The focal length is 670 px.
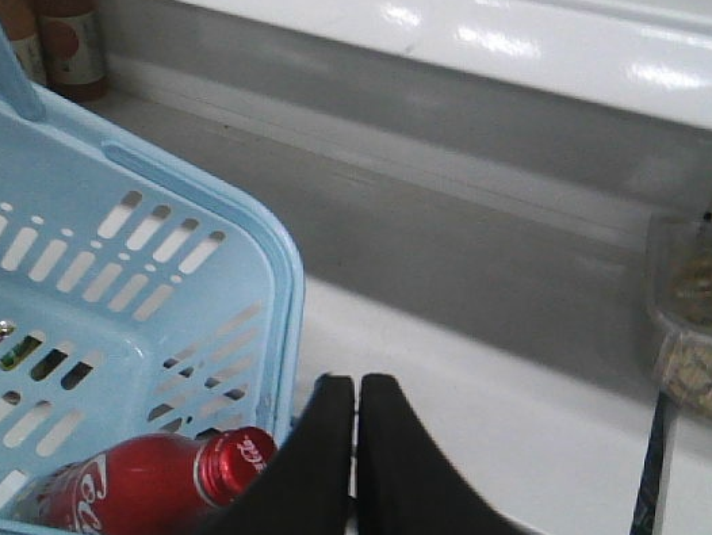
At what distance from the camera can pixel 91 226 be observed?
14.50 inches

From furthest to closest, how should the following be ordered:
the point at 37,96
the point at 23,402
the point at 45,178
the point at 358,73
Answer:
the point at 358,73 > the point at 23,402 > the point at 45,178 > the point at 37,96

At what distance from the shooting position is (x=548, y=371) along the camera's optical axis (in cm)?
51.1

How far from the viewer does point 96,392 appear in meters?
0.401

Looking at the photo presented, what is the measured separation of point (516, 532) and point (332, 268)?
20.80 inches

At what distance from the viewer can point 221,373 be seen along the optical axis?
0.356 m

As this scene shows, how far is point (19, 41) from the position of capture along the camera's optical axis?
0.717 metres

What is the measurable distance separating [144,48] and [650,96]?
0.726 metres

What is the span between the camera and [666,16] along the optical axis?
8.83 inches

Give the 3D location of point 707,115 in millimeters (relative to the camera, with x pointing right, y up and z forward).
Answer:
(119, 51, 227)

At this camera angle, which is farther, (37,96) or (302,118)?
(302,118)

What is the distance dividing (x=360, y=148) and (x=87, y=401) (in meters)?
0.433

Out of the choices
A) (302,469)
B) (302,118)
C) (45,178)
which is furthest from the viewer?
(302,118)

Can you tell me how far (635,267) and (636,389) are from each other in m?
0.159

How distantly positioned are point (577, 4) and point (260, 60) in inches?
22.08

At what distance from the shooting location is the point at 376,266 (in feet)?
1.989

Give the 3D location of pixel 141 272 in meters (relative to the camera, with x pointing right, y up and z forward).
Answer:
(-0.126, -0.003, 0.396)

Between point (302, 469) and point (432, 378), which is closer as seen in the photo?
point (302, 469)

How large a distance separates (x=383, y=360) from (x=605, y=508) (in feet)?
0.587

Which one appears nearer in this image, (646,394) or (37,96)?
(37,96)

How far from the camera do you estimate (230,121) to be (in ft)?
2.670

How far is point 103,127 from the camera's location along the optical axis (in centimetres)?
33.1

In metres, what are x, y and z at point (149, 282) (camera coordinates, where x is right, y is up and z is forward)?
(-0.121, -0.009, 0.396)
